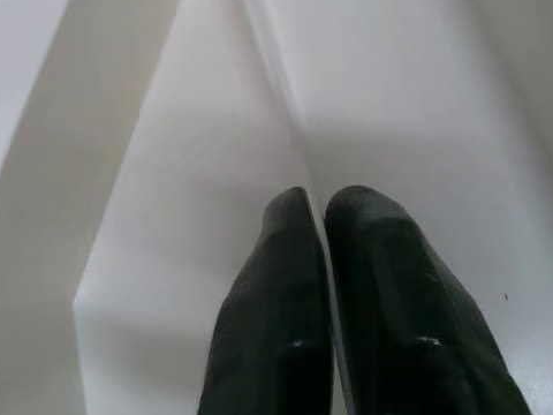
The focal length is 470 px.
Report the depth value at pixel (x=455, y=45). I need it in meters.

0.121 m

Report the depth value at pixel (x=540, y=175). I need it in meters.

0.104 m

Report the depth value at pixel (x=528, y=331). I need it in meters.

0.100 m

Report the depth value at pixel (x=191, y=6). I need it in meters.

0.149 m

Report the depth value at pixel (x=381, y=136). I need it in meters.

0.120 m

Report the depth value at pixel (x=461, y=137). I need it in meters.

0.111 m

